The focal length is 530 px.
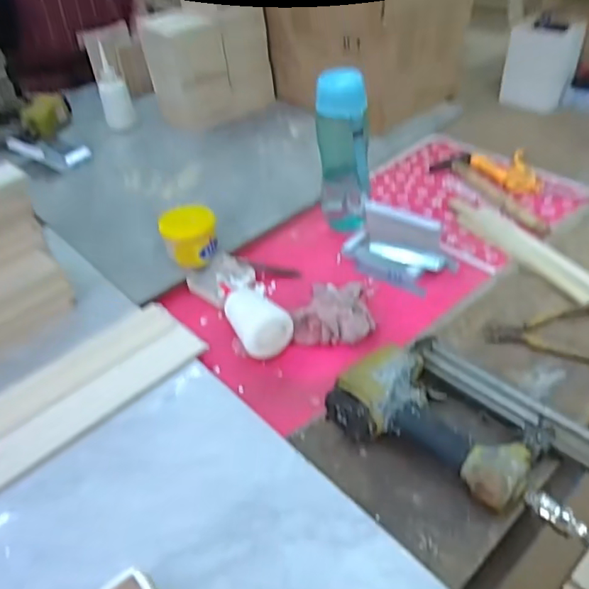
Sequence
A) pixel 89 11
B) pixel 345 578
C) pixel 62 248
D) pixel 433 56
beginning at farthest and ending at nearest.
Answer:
1. pixel 89 11
2. pixel 433 56
3. pixel 62 248
4. pixel 345 578

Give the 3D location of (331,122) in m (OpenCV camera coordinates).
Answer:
(0.050, -0.236, 0.729)

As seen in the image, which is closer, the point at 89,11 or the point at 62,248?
the point at 62,248

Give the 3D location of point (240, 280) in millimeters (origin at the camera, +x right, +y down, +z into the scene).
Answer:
(-77, -20, 761)

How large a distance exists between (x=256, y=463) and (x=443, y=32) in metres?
0.90

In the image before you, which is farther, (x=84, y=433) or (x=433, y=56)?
(x=433, y=56)

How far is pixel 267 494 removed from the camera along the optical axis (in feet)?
1.66

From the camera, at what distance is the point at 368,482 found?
52.8cm

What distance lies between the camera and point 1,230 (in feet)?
2.23

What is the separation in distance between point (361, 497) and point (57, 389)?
1.228ft

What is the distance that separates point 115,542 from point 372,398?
0.28 m

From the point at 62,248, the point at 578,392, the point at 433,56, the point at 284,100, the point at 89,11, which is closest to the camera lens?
the point at 578,392

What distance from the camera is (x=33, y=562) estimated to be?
1.609 ft

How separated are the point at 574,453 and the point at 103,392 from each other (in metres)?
0.50

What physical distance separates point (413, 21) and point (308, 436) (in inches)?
30.04

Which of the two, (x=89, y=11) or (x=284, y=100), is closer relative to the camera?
(x=284, y=100)

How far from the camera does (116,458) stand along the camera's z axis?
0.55 meters

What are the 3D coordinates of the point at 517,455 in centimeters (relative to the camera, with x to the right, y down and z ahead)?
(20.7, 14.9, 49.4)

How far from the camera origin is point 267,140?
105.9 cm

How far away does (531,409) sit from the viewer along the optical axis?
1.777 feet

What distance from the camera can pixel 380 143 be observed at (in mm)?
1006

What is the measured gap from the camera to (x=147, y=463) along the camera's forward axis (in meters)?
0.55

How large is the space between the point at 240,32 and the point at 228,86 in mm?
107
